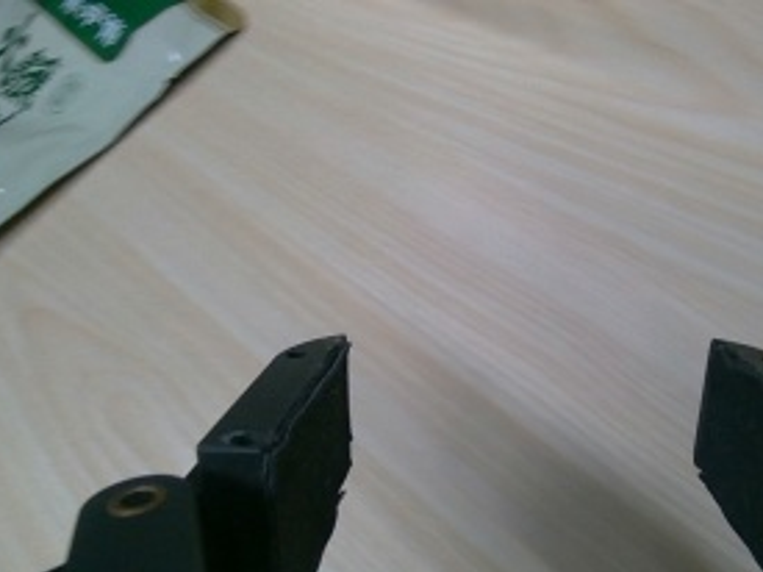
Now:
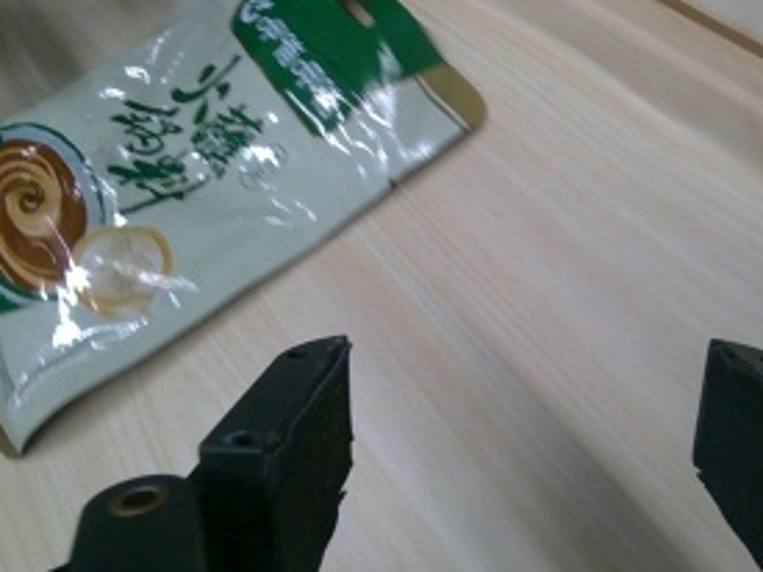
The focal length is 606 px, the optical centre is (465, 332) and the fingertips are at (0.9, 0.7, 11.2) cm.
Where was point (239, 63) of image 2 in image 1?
[36, 17]
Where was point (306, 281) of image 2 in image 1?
[115, 178]
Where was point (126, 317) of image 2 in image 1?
out of view
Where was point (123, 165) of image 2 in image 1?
out of view
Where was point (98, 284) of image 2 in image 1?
out of view
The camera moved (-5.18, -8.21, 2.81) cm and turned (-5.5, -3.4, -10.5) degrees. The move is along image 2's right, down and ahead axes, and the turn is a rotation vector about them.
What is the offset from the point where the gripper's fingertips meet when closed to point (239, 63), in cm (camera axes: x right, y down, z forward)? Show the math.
In image 1: (36, 17)
Lens distortion: small
Without the rotation = (36, 17) rotated by (5.5, 3.4, 10.5) degrees = (134, -120)
Parallax in y = -120 - 63 = -183 px
Pixels from centre = -120 - 332 = -452 px
Depth = (focal length * move down - pixels from centre * move ahead) / parallax = (606 * (-8.21) - (-452) * 2.81) / (-183) = (-4975.26 - (-1270.12)) / (-183) = -3705.14 / (-183) = 20.2 cm
Right of the camera = (x - centre x) * depth / focal length = (239 - 465) * 20.2 / 606 = -7.5 cm
Down from the camera = (y - centre y) * depth / focal length = (63 - 332) * 20.2 / 606 = -9.0 cm
From the fingertips = (right, down, depth) - fingertips = (-7.5, -9.0, 20.2) - (0.9, 0.7, 11.2) = (-8.4, -9.7, 9.0) cm
Would the fingertips close on that exact spot? no
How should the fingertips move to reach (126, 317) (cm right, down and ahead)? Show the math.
In image 1: out of view, so can't triangulate
Depth by eye: about 17.9 cm
Right of the camera = (x - centre x) * depth / focal length = (126 - 465) * 17.9 / 606 = -10.0 cm
Down from the camera = (y - centre y) * depth / focal length = (317 - 332) * 17.9 / 606 = -0.4 cm
From the fingertips = (right, down, depth) - fingertips = (-10.0, -0.4, 17.9) - (0.9, 0.7, 11.2) = (-10.9, -1.1, 6.7) cm
Would the fingertips close on that exact spot? no
